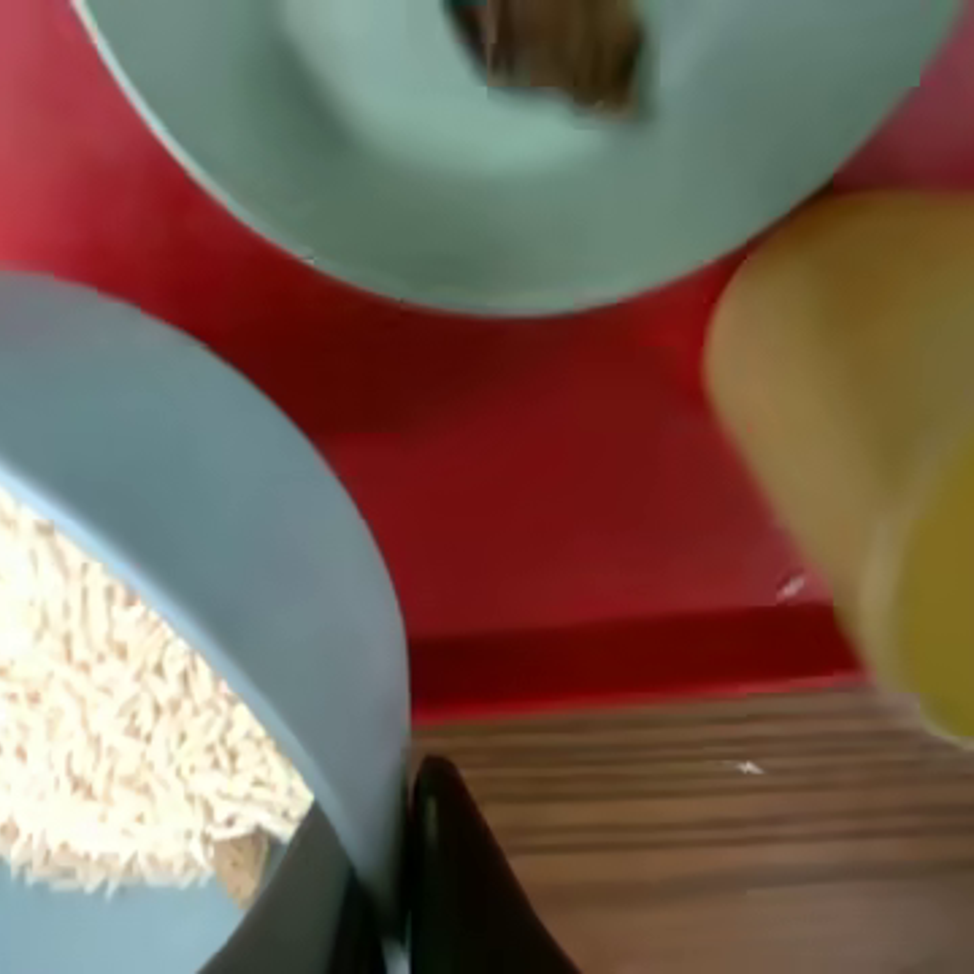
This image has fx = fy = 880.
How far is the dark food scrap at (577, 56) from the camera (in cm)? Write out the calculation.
Actual size ≈ 2.6 cm
Opposite edges: (477, 56), (639, 56)
Apparent size = 639 - 477 = 162 px
Depth = focal length · actual size / apparent size = 880 · 2.6 / 162 = 14.1 cm
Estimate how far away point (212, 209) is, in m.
0.160
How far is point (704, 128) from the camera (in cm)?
15.0
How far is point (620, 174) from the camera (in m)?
0.158
